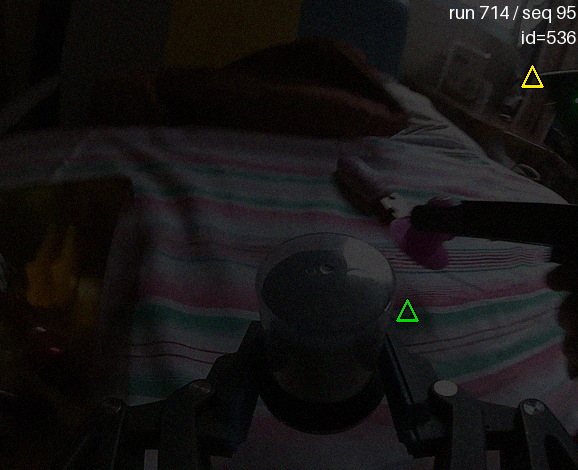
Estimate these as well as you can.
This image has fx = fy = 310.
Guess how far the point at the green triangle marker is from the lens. 220 mm.
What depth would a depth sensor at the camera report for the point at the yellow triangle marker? 1049 mm.
